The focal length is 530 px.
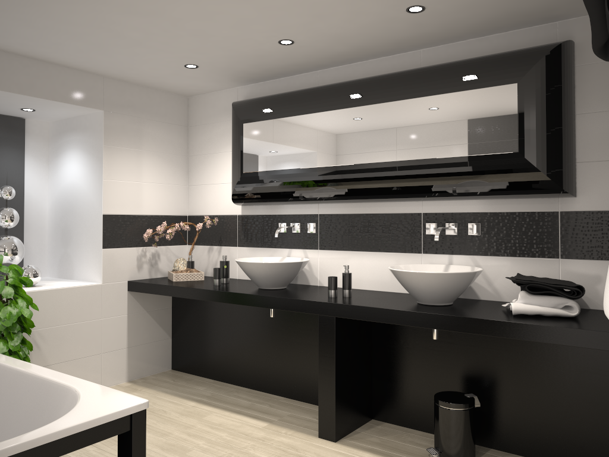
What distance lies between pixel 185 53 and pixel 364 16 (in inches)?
53.4

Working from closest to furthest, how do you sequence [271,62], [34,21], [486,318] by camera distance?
[486,318], [34,21], [271,62]

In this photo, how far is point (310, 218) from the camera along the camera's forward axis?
415cm

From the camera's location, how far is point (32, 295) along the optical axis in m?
3.79

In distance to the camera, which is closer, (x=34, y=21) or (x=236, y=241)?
(x=34, y=21)

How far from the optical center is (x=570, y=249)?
10.0 ft

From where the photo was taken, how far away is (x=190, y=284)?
4175 mm

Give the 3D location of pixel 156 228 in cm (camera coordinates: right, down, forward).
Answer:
(-132, 16, 468)

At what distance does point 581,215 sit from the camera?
9.94ft

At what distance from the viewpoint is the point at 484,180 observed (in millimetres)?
3135

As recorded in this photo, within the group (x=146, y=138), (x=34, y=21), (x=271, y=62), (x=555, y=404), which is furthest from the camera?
(x=146, y=138)

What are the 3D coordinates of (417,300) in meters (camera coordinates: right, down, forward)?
(0.68, 0.53, 3.16)

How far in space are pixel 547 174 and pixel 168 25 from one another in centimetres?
237

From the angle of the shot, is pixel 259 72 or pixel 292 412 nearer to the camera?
pixel 292 412

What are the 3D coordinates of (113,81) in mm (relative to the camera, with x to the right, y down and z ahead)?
(-1578, -1072, 4350)

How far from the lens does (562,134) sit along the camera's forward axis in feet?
9.66

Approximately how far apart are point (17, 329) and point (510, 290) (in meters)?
3.11

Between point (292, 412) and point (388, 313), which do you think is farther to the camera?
point (292, 412)

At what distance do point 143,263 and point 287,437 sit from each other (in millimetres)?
2051

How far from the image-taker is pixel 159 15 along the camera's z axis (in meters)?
3.04

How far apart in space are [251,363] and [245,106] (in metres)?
2.08

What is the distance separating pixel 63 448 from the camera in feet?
5.61

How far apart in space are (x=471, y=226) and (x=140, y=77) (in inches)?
113
